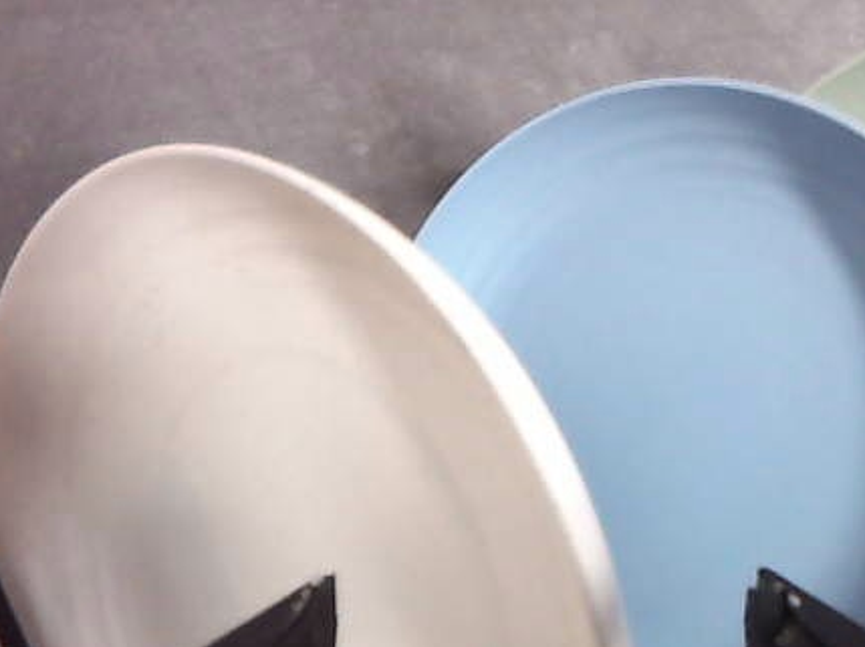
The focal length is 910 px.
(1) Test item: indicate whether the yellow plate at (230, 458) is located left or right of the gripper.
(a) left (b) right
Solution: a
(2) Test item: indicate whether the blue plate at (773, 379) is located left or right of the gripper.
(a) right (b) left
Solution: a
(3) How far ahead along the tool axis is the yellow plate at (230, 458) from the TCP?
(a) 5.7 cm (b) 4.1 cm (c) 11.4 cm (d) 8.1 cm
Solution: d
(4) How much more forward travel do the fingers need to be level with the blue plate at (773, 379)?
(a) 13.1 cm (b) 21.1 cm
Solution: a
